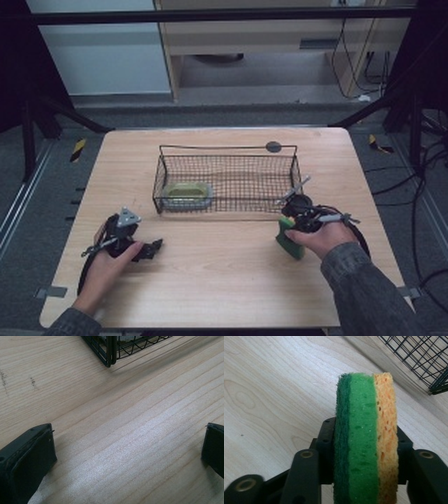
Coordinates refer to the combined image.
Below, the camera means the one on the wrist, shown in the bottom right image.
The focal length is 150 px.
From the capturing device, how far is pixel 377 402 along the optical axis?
0.218ft

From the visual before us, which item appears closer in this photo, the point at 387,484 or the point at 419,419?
the point at 387,484

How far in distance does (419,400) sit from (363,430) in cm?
12.6

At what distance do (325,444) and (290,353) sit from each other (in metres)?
0.132

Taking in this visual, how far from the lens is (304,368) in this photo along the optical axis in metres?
0.167

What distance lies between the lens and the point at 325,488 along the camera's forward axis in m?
0.165

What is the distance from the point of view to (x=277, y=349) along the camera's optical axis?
0.556ft

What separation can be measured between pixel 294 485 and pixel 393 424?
47 millimetres

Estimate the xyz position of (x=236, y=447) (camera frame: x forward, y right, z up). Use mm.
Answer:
(172, -108, -29)

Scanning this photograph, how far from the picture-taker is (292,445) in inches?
6.61

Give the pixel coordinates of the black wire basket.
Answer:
(442, 367)

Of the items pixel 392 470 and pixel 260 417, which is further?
pixel 260 417

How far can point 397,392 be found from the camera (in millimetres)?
160

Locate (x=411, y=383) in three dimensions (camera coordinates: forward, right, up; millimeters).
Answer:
(159, 82, 39)

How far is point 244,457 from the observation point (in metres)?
0.171

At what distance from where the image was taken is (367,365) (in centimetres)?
16.3

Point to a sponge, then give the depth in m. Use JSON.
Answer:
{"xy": [366, 441], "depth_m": 0.063}

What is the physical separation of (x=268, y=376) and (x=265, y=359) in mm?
19

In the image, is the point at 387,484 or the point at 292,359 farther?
the point at 292,359
